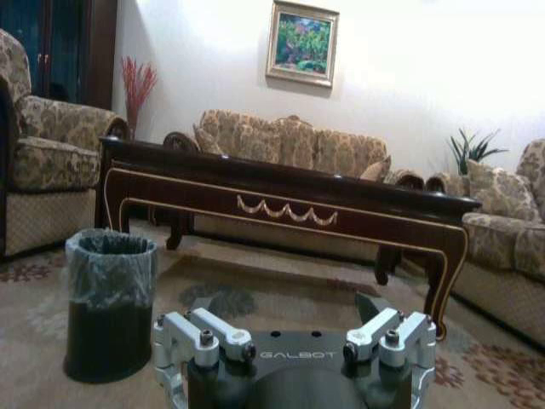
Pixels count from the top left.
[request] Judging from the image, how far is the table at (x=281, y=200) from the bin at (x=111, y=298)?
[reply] 0.72 metres
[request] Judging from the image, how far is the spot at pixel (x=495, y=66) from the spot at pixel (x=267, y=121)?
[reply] 2.66 metres
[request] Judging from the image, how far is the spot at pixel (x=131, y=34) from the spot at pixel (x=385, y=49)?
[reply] 2.93 metres
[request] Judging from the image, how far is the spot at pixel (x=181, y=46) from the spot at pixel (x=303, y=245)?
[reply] 2.27 metres
